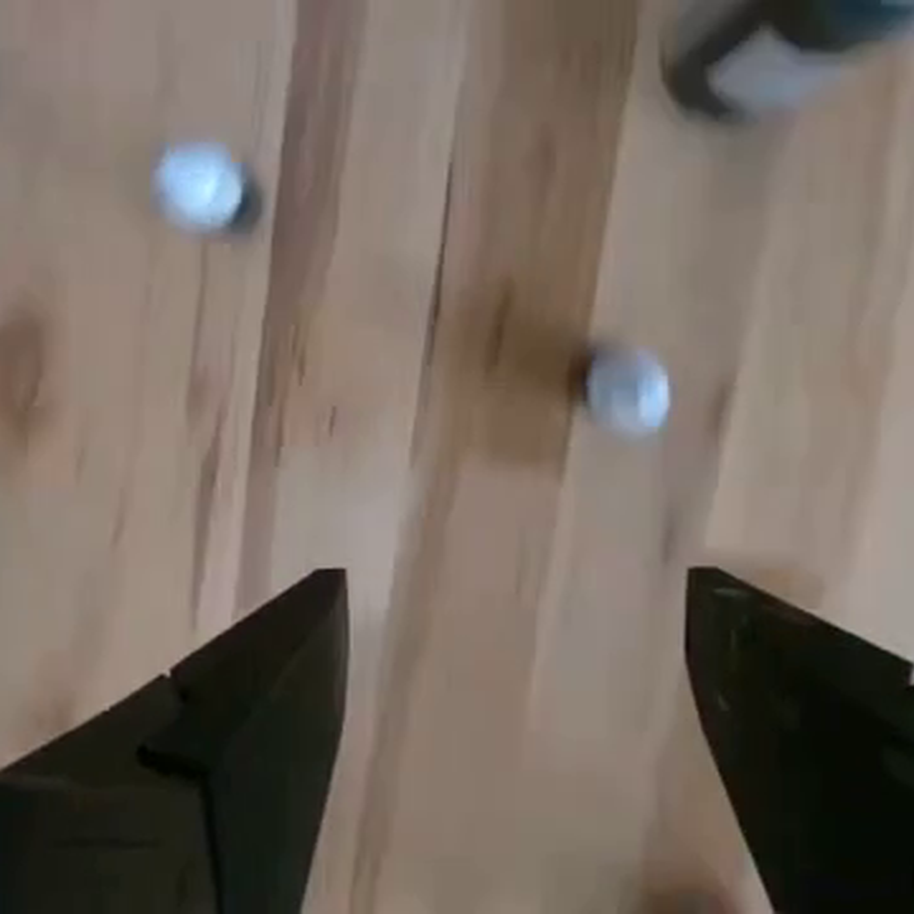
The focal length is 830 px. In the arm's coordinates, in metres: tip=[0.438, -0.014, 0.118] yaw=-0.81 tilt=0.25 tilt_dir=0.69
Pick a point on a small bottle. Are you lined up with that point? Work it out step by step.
Small bottle: at (752, 59)
Spot straight below the gripper: (470, 480)
Offset right in the picture ≈ 0.058 m
Offset up in the picture ≈ 0.098 m
Picture right, in the arm's axes = (cos(yaw), sin(yaw)) = (cos(-0.81), sin(-0.81)) = (0.689, -0.724)
Picture up, in the arm's axes = (-sin(yaw), cos(yaw)) = (0.724, 0.689)
Move = offset right · picture right + offset up · picture up = 0.058 · (0.689, -0.724) + 0.098 · (0.724, 0.689) = (0.111, 0.026) m
Goal = tip + move = (0.438, -0.014) + (0.111, 0.026) = (0.549, 0.012) m
Length of the move = √(0.111² + 0.026²) = 0.114 m
Lined up (within 0.02 m)? 0.114 ≥ 0.02, so no
